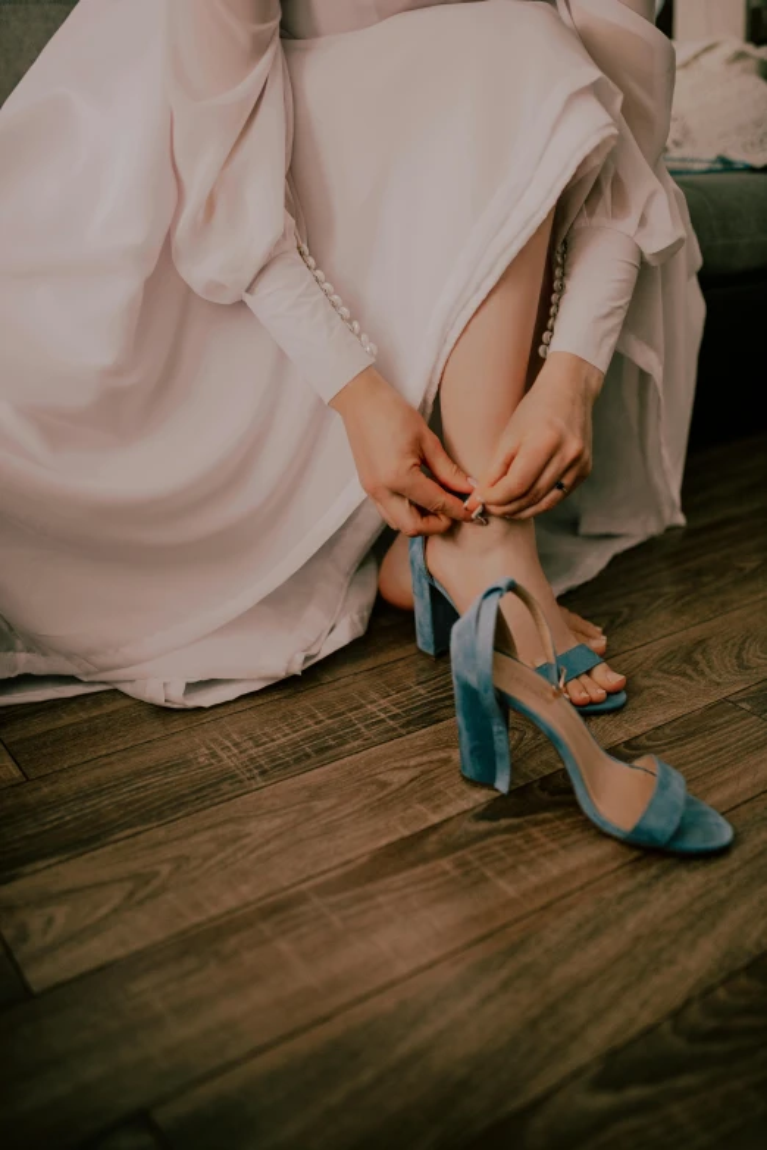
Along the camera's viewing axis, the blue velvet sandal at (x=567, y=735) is 93 centimetres out.
